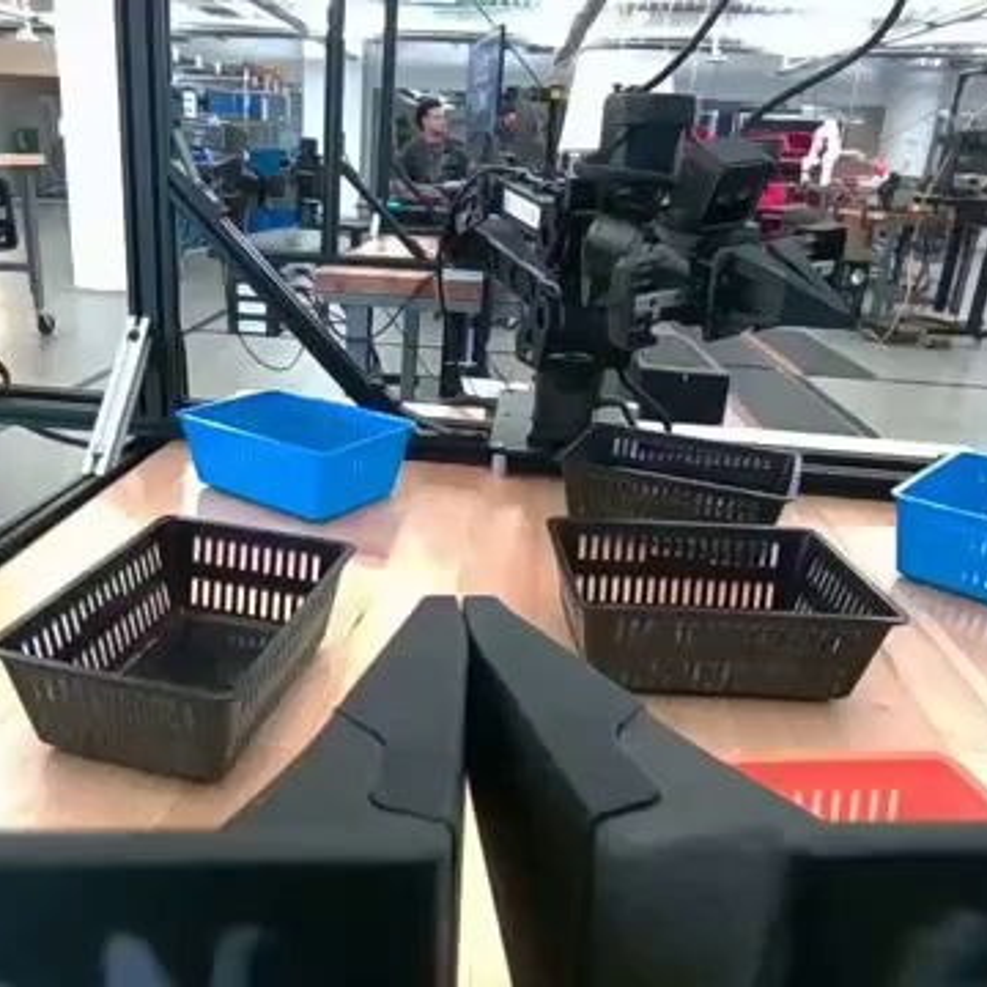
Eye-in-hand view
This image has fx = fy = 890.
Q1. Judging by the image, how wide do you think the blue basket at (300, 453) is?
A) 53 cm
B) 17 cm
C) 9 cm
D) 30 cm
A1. B)

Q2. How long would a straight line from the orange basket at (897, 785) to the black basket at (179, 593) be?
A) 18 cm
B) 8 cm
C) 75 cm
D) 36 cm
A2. D)

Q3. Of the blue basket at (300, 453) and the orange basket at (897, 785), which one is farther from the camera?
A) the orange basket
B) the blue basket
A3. B)

